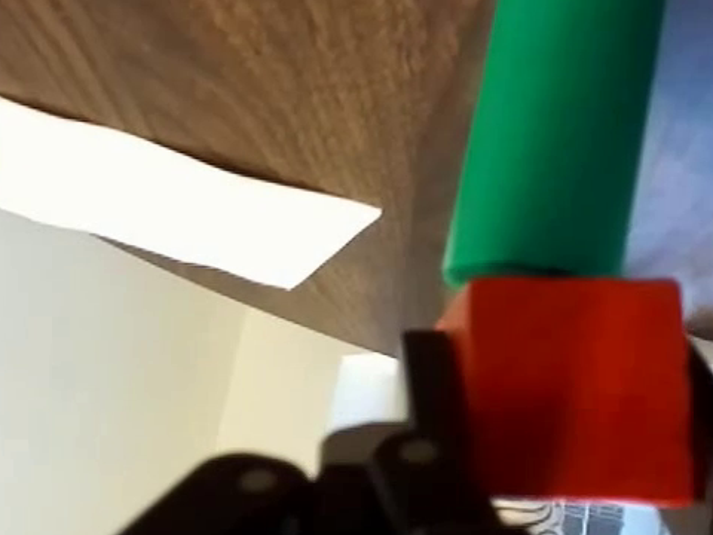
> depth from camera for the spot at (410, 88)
I'd estimate 258 mm.
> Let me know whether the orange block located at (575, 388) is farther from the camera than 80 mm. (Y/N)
Y
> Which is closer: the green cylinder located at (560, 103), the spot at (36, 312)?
The green cylinder located at (560, 103), I think.
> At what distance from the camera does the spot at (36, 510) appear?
It's 1542 mm away.
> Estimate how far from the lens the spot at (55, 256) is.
That's 1584 mm.
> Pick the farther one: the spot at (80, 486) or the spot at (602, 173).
The spot at (80, 486), it's more distant.
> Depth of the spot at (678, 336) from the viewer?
Roughly 146 mm.
